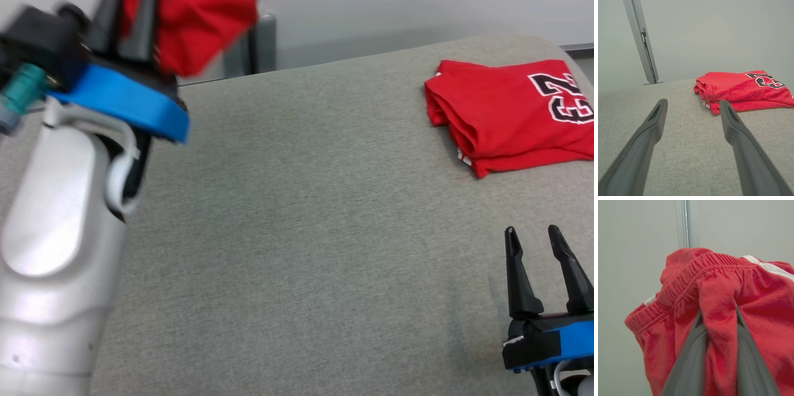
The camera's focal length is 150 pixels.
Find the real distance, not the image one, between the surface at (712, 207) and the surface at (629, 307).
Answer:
That's roughly 410 mm.
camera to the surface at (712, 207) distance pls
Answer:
Approximately 481 mm.
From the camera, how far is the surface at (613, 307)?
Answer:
It's roughly 454 mm from the lens.
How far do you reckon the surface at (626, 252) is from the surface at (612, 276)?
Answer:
That's roughly 78 mm.
